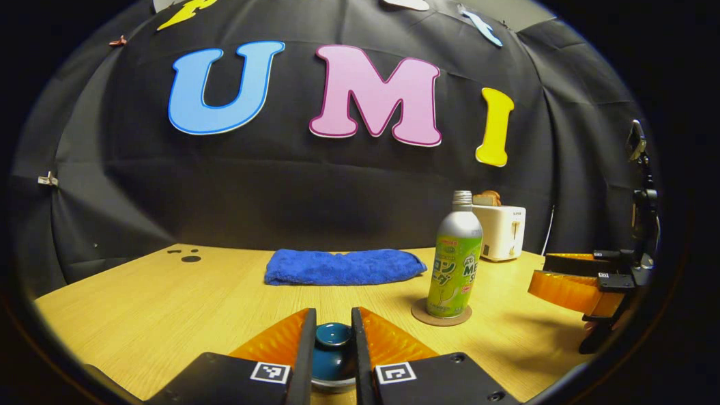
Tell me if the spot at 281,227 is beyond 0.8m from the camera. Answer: No
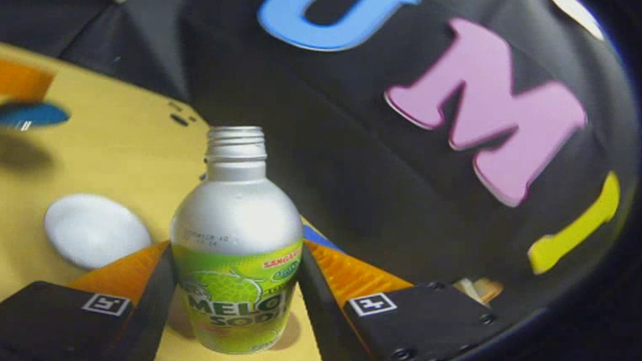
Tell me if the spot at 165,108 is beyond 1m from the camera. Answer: No
